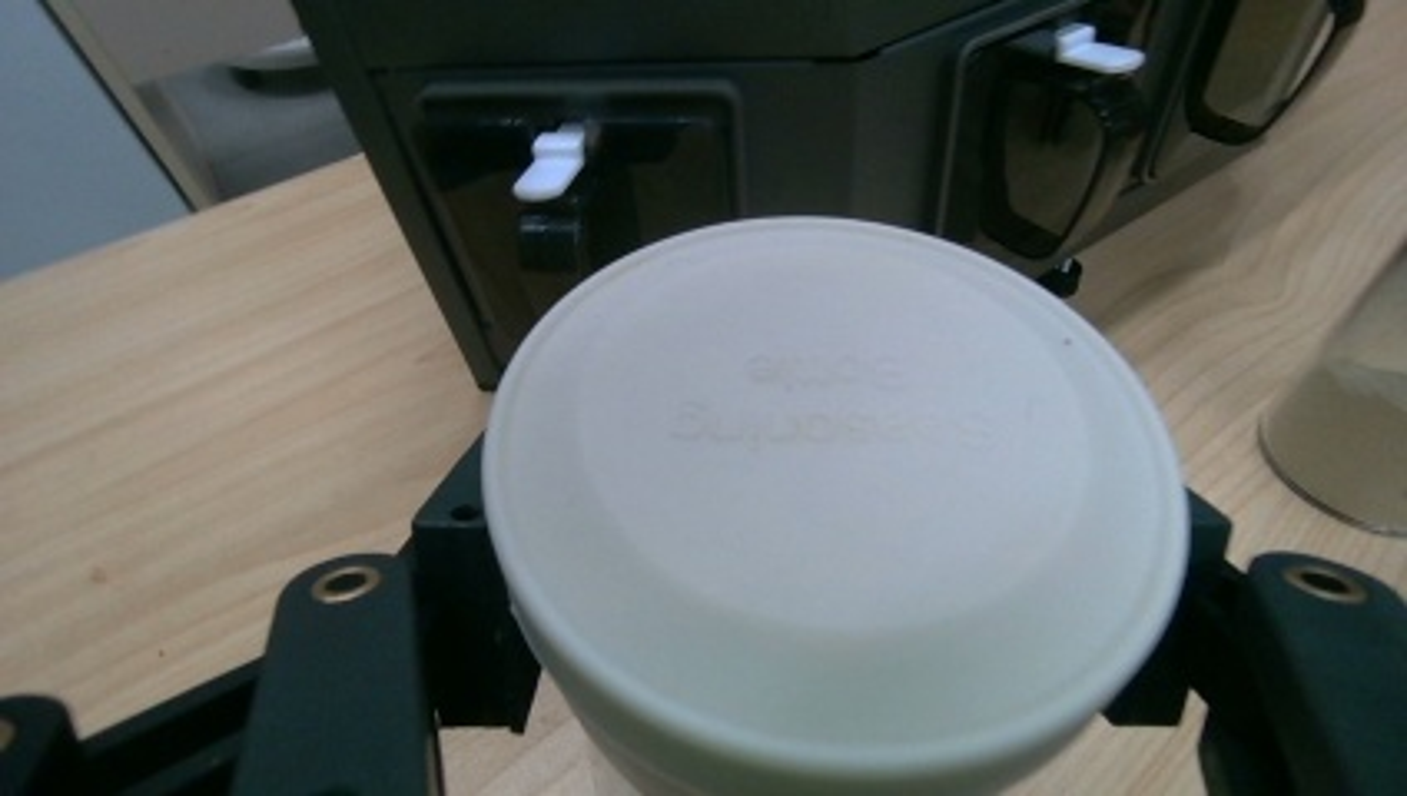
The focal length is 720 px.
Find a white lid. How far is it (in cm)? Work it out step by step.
Location: (834, 485)
Endpoints: (486, 494), (1183, 494)
Apparent span = 1183 − 486 = 697 px
Real span ≈ 6.7 cm
Distance from the camera = focal length × real span ÷ apparent span = 720 × 6.7 ÷ 697 = 6.9 cm
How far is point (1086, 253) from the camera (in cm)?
28.3
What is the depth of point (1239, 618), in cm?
7.0
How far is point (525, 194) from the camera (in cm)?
14.9
